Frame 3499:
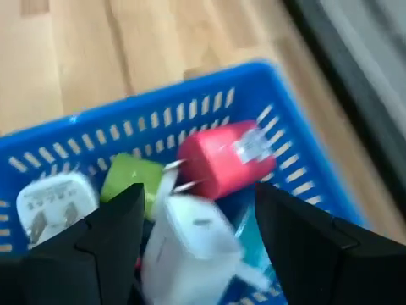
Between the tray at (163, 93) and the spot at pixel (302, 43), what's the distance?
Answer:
139mm
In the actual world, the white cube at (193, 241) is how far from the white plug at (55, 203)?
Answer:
Around 57mm, point to point.
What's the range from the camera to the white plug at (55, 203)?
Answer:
106mm.
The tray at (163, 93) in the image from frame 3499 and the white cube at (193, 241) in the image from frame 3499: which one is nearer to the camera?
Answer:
The white cube is closer to the camera.
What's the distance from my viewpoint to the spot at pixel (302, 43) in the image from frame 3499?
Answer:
Looks like 215mm.
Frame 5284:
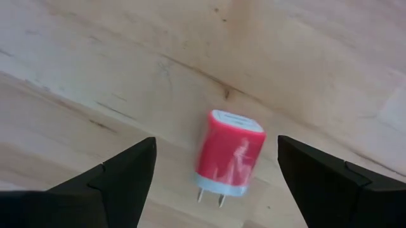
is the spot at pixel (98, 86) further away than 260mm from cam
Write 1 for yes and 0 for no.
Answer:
0
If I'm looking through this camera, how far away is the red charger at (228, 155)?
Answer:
It's roughly 103mm from the lens.
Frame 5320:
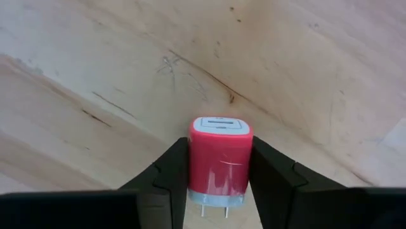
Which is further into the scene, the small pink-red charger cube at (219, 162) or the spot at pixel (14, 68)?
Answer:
That would be the spot at pixel (14, 68).
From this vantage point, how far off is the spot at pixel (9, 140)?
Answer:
128mm from the camera.
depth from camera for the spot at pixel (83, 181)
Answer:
Maybe 133mm.
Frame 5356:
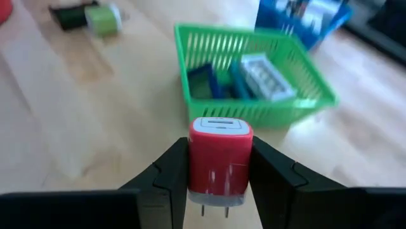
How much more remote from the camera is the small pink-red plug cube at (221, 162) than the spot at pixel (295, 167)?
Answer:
21mm more distance.
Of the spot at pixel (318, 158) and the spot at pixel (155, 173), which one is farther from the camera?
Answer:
Farther: the spot at pixel (318, 158)
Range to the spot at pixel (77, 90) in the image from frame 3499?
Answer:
188mm from the camera.
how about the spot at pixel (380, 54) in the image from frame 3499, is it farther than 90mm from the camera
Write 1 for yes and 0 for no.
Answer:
1
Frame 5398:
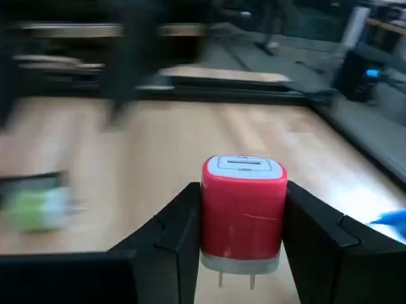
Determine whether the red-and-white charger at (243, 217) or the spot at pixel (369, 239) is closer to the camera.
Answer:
Looks like the spot at pixel (369, 239).
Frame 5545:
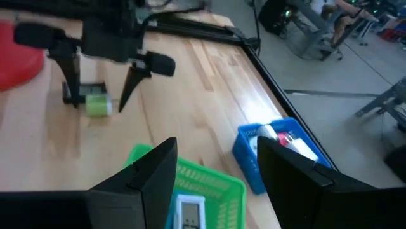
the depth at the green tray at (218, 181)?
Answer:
Close to 277mm.
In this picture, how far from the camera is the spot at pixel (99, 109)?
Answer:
The depth is 304mm.
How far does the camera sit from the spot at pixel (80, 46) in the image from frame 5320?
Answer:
111mm or so.
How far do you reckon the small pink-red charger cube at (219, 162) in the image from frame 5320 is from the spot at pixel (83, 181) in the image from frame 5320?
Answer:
It comes to 97mm.
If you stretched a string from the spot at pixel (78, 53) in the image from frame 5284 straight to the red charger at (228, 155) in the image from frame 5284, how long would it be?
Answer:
It's about 102mm.
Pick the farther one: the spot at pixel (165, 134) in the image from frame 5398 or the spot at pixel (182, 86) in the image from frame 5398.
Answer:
The spot at pixel (182, 86) in the image from frame 5398, by depth.
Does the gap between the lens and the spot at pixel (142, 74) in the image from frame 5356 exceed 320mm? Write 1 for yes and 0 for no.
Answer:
0
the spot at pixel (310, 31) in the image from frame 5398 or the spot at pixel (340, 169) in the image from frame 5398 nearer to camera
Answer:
That would be the spot at pixel (340, 169) in the image from frame 5398.
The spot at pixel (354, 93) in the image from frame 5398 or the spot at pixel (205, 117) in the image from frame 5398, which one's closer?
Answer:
That would be the spot at pixel (205, 117) in the image from frame 5398.
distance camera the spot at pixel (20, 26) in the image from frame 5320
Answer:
I'd say 109mm.
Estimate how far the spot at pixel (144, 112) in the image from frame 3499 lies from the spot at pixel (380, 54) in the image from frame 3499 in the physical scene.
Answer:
About 190mm.
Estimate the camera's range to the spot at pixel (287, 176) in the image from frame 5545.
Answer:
Looks like 76mm.
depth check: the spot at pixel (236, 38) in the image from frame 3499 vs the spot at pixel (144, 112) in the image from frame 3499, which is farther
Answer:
The spot at pixel (236, 38) in the image from frame 3499 is further.
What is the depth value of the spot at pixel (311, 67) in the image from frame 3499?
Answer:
The depth is 208mm.
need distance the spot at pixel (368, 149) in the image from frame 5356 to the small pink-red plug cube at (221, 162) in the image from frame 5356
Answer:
Close to 253mm.
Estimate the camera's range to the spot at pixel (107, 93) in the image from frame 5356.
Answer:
221mm from the camera.
